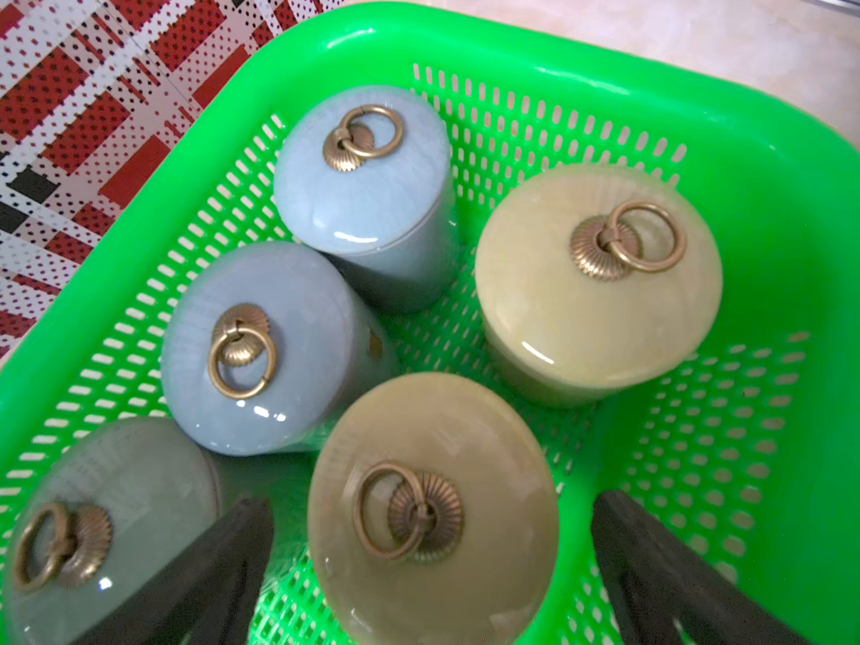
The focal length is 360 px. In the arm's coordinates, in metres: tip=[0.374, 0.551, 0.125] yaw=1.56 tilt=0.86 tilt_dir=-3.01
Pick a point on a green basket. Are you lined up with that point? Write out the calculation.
Green basket: at (755, 446)
Going straight down, the gripper lands at: (428, 522)
Gap right in the picture ≈ 0.098 m
Gap up in the picture ≈ 0.019 m
Picture right, in the arm's axes = (cos(yaw), sin(yaw)) = (cos(1.56), sin(1.56)) = (0.011, 1.000)
Picture up, in the arm's axes = (-sin(yaw), cos(yaw)) = (-1.000, 0.011)
Move = gap right × picture right + gap up × picture up = 0.098 × (0.011, 1.000) + 0.019 × (-1.000, 0.011) = (-0.018, 0.098) m
Goal = tip + move = (0.374, 0.551) + (-0.018, 0.098) = (0.356, 0.649) m
Length of the move = √((-0.018)² + 0.098²) = 0.100 m
Lined up (within 0.02 m)? 0.100 ≥ 0.02, so no
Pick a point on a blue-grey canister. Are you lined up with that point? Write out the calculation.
Blue-grey canister: at (279, 348)
Going straight down, the gripper lands at: (428, 522)
Gap right in the picture ≈ -0.056 m
Gap up in the picture ≈ 0.050 m
Picture right, in the arm's axes = (cos(yaw), sin(yaw)) = (cos(1.56), sin(1.56)) = (0.011, 1.000)
Picture up, in the arm's axes = (-sin(yaw), cos(yaw)) = (-1.000, 0.011)
Move = gap right × picture right + gap up × picture up = -0.056 × (0.011, 1.000) + 0.050 × (-1.000, 0.011) = (-0.051, -0.055) m
Goal = tip + move = (0.374, 0.551) + (-0.051, -0.055) = (0.323, 0.496) m
Length of the move = √((-0.051)² + (-0.055)²) = 0.075 m
Lined up (within 0.02 m)? 0.075 ≥ 0.02, so no
